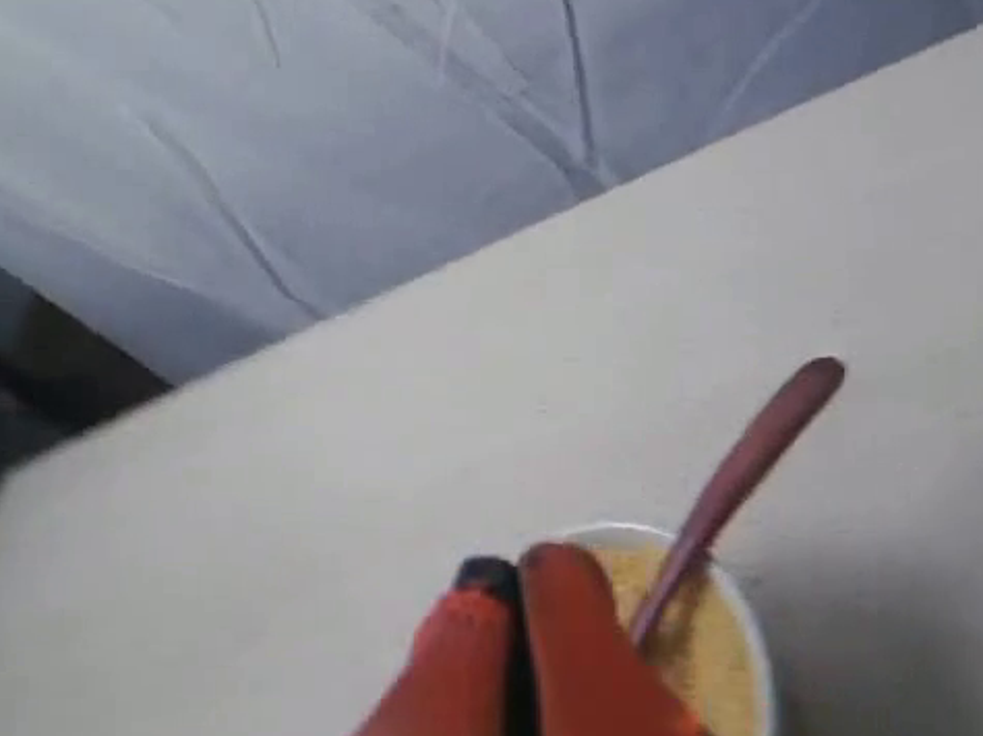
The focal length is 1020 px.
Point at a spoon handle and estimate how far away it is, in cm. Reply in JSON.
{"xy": [810, 389], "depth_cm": 28.4}
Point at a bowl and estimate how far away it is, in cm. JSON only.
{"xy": [626, 536], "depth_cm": 31.4}
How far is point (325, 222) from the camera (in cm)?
75.6
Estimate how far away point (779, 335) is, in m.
0.392
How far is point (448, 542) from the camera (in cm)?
45.2
